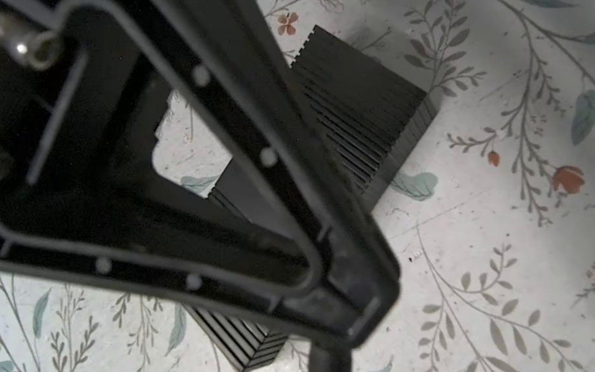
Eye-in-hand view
The camera sees the spot at pixel (177, 246) at a depth of 83mm.
The camera sees the spot at pixel (361, 87) at a depth of 194mm.
A straight line from the spot at pixel (136, 290) to the spot at pixel (424, 334) would be 147mm long.
The z-distance from the camera to the spot at pixel (136, 290) is 81mm.
The distance from the camera to the spot at pixel (518, 354) is 176mm.
The image puts the spot at pixel (402, 105) at a depth of 184mm.
The spot at pixel (424, 334) has a depth from the camera of 193mm.
